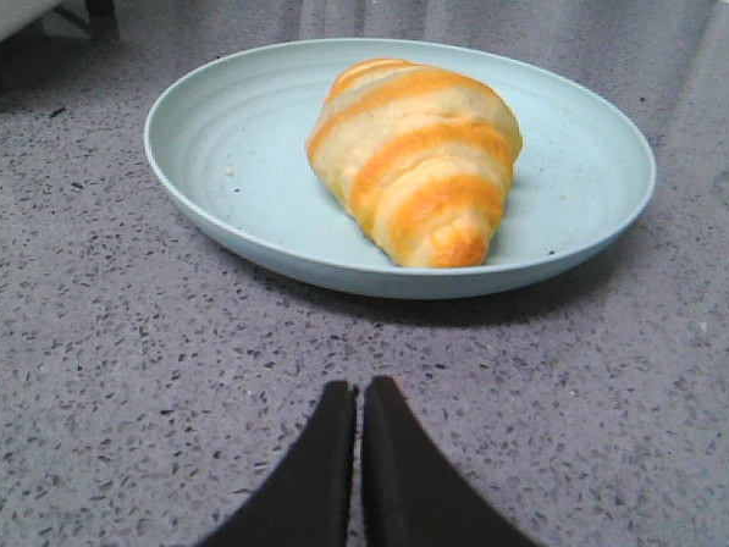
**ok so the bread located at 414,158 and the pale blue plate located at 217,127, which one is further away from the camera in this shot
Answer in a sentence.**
The pale blue plate lies farther out.

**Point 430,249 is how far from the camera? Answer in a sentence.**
Its depth is about 0.193 m.

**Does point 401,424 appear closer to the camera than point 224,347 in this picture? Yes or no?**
Yes.

